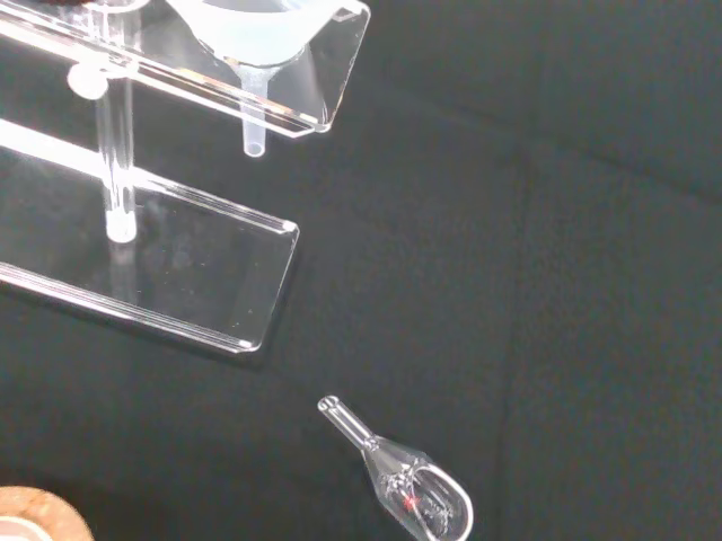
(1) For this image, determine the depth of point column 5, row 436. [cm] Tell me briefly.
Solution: The camera is 35 centimetres from point column 5, row 436.
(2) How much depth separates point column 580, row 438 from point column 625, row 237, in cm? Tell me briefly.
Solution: About 10 centimetres.
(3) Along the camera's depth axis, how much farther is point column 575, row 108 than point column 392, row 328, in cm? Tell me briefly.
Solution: Depth difference is 16 centimetres.
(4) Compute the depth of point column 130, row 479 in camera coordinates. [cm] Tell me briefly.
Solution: Its depth is about 36 centimetres.
